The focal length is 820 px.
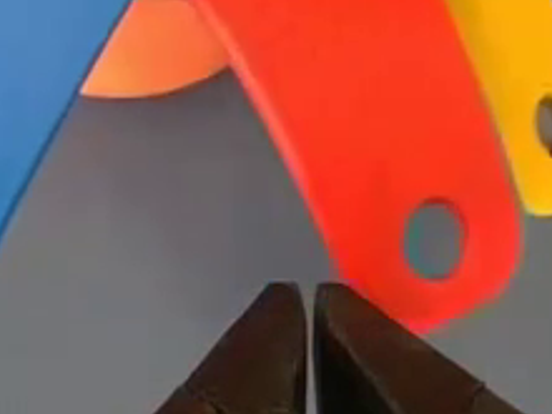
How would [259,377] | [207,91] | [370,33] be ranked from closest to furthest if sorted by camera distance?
[259,377] → [370,33] → [207,91]

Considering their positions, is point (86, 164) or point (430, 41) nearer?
point (430, 41)

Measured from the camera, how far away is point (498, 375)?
0.524ft

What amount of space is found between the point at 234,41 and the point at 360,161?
2.1 centimetres

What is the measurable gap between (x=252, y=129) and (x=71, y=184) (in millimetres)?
38

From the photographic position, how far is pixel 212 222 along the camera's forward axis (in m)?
0.157

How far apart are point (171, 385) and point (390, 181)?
0.064m

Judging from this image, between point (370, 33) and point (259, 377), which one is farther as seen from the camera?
point (370, 33)

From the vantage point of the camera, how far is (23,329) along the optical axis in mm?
142

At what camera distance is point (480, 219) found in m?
0.105

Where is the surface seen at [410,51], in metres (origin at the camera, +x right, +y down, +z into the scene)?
(0.017, -0.020, 0.102)

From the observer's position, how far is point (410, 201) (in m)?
0.102

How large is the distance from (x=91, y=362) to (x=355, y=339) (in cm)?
7.0

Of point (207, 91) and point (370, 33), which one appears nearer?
point (370, 33)

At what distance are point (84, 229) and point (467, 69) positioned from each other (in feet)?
0.260

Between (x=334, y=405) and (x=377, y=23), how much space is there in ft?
0.151

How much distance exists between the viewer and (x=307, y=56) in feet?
0.323

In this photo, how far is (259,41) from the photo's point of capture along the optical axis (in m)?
0.097

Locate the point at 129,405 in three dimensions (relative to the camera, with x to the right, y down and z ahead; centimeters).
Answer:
(-2.6, 3.4, 14.2)

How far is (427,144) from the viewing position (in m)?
0.103

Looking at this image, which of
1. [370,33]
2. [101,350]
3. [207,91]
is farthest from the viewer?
[207,91]

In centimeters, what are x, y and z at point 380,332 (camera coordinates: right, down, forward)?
(1.1, 1.3, 8.9)

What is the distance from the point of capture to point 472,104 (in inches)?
4.12
